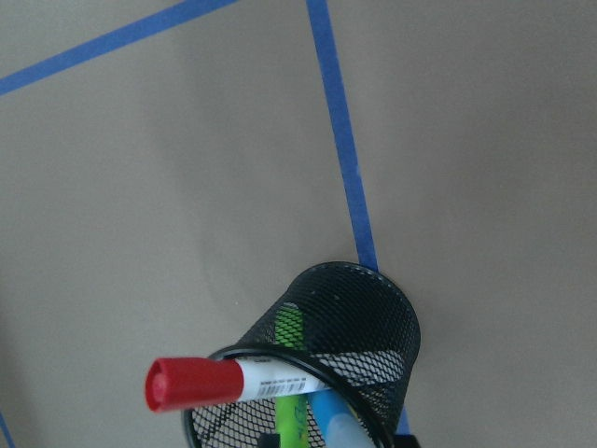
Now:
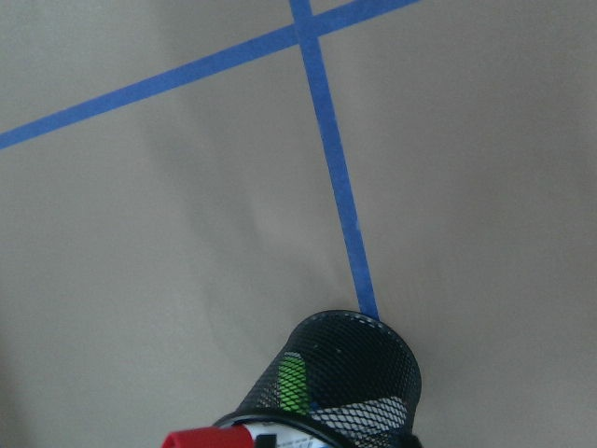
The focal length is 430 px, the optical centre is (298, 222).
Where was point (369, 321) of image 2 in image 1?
[369, 273]
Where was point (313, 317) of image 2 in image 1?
[312, 269]
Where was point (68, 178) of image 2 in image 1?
[63, 127]
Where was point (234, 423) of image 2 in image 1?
[226, 356]
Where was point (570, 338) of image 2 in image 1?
[575, 287]
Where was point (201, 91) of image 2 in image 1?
[198, 29]
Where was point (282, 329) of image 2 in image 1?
[278, 281]
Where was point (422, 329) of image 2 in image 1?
[421, 280]
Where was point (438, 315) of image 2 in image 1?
[439, 265]
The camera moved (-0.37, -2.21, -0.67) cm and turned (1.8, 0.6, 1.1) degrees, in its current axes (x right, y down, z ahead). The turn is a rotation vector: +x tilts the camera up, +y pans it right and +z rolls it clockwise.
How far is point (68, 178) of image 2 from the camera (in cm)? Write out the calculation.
In image 1: (63, 127)
Lens distortion: small
With the camera's turn undone = (63, 127) rotated by (-1.8, -0.6, -1.1) degrees = (57, 145)
Shift in y = 145 - 178 = -33 px
Pixels from centre = 145 - 222 = -77 px
Depth = (focal length * move down - pixels from centre * move ahead) / shift = (430 * (-2.21) - (-77) * (-0.67)) / (-33) = (-950.3 - 51.59) / (-33) = -1001.89 / (-33) = 30.4 cm
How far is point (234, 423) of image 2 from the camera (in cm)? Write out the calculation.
In image 1: (226, 356)
Lens distortion: small
With the camera's turn undone = (226, 356) rotated by (-1.8, -0.6, -1.1) degrees = (223, 373)
Shift in y = 373 - 423 = -50 px
Pixels from centre = 373 - 222 = 151 px
Depth = (focal length * move down - pixels from centre * move ahead) / shift = (430 * (-2.21) - 151 * (-0.67)) / (-50) = (-950.3 - (-101.17)) / (-50) = -849.13 / (-50) = 17.0 cm
